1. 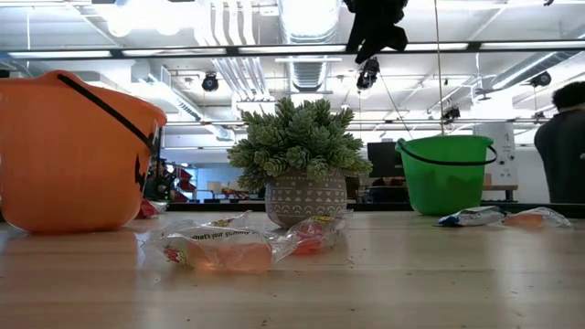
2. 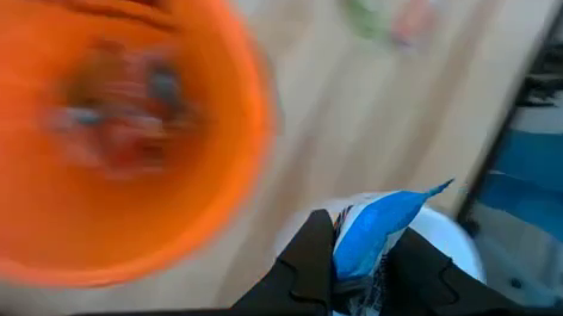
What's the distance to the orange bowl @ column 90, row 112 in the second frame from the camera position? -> ~0.276 metres.
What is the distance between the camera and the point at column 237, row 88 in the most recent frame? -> ~0.215 metres.
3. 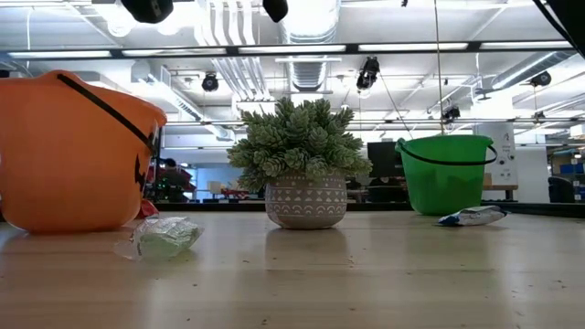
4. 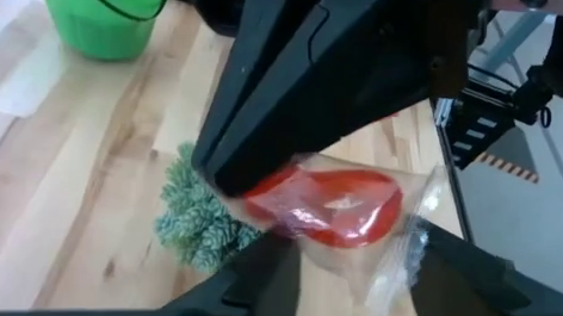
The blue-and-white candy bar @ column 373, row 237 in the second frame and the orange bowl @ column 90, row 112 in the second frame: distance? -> ~0.252 metres.
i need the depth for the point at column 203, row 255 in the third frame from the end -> ~0.339 metres.
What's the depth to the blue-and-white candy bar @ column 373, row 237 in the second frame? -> ~0.078 metres.
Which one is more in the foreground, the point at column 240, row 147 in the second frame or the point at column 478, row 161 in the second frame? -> The point at column 240, row 147 in the second frame.
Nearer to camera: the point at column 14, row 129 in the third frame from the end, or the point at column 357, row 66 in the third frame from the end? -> The point at column 14, row 129 in the third frame from the end.
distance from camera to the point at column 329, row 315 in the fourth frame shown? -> ~0.420 metres.
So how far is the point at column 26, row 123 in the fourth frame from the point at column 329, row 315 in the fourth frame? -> ~0.398 metres.
